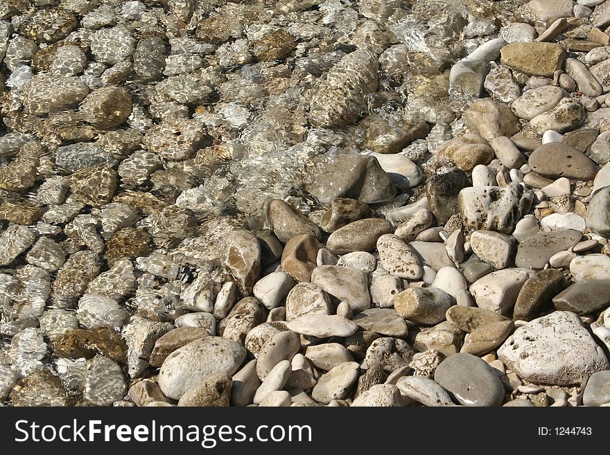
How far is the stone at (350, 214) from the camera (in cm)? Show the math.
Opposite edges: (320, 226), (369, 207)
True span ≈ 39.5 cm
Span in pixels = √((369 - 320)² + (226 - 207)²) = 53 px
Focal length ≈ 620 px
Distance = focal length × true span / span in pixels = 620 × 39.5 / 53 = 462.1 cm
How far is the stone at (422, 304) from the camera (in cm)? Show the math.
Opposite edges: (394, 306), (451, 306)
True span ≈ 35.3 cm
Span in pixels = 451 - 394 = 57 px
Distance = focal length × true span / span in pixels = 620 × 35.3 / 57 = 384.0 cm
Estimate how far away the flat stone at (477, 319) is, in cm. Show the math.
Opposite edges: (446, 311), (509, 319)
True span ≈ 38.3 cm
Span in pixels = √((509 - 446)² + (319 - 311)²) = 64 px
Distance = focal length × true span / span in pixels = 620 × 38.3 / 64 = 371.0 cm
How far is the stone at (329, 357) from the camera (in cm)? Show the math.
Opposite edges: (309, 360), (350, 352)
True span ≈ 24.5 cm
Span in pixels = √((350 - 309)² + (360 - 352)²) = 42 px
Distance = focal length × true span / span in pixels = 620 × 24.5 / 42 = 361.7 cm
